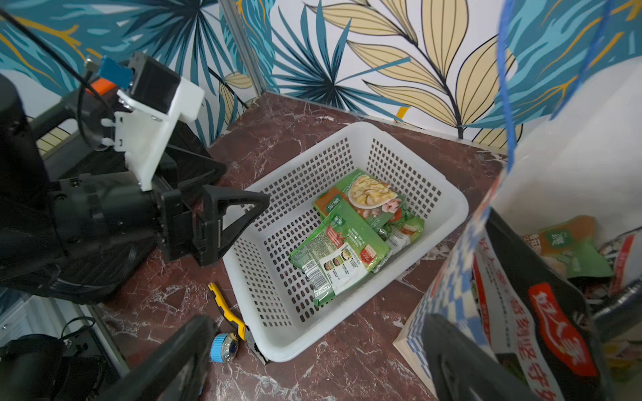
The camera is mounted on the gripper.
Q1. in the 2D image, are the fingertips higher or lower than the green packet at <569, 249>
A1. lower

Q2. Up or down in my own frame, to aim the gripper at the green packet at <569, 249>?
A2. down

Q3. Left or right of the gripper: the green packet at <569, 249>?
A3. right

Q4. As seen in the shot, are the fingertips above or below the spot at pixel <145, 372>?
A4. above

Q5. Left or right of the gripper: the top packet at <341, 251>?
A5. right

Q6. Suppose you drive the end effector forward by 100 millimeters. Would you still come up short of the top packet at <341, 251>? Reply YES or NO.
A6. YES

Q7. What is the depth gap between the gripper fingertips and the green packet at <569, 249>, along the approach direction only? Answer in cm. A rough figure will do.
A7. 15 centimeters

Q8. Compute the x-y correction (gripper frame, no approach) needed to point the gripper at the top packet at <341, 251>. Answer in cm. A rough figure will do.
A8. right: 4 centimeters, then down: 17 centimeters

